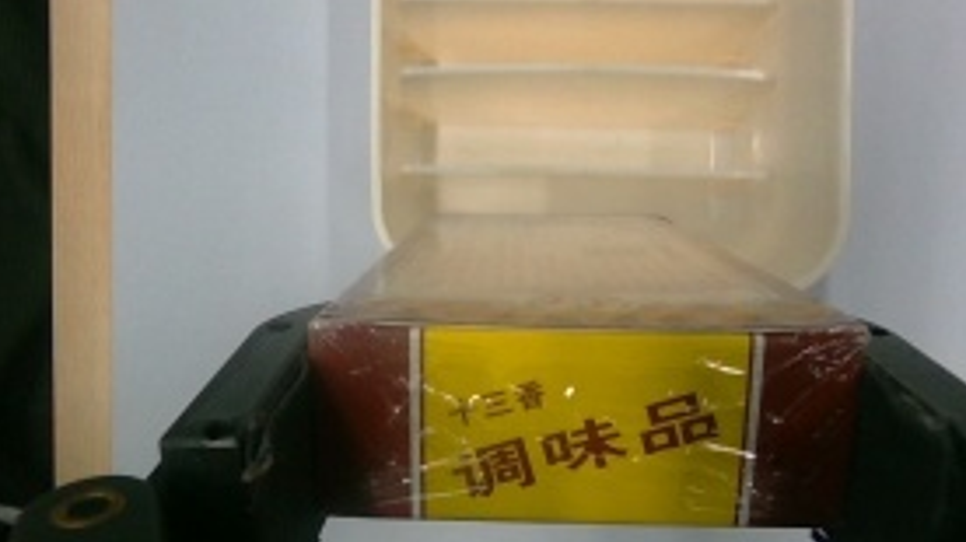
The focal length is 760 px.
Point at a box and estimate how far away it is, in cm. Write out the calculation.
Location: (579, 375)
Edge pixels: (312, 363), (854, 376)
Apparent size = sqrt((854 - 312)**2 + (376 - 363)**2) = 542 px
True size ~ 5.4 cm
Distance = focal length * true size / apparent size = 760 * 5.4 / 542 = 7.6 cm
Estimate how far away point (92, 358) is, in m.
0.328
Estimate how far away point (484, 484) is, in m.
0.076
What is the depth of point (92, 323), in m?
0.327
